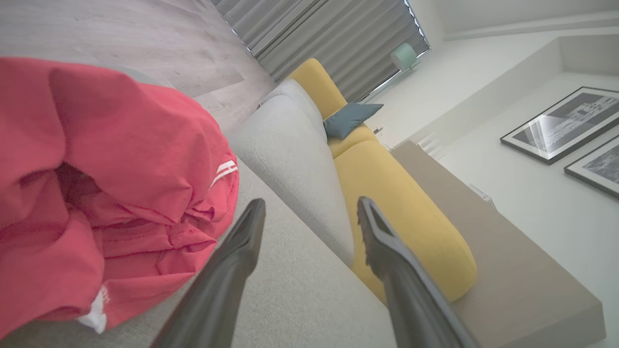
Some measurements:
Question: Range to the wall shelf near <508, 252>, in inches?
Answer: about 34.3 inches

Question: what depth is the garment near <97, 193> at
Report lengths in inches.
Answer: about 6.5 inches

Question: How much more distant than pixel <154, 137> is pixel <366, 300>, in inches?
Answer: about 15.4 inches

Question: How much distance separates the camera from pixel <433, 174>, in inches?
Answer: about 57.4 inches

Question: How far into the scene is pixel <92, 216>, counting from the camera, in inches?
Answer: about 6.5 inches

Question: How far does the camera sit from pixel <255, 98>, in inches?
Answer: about 85.2 inches

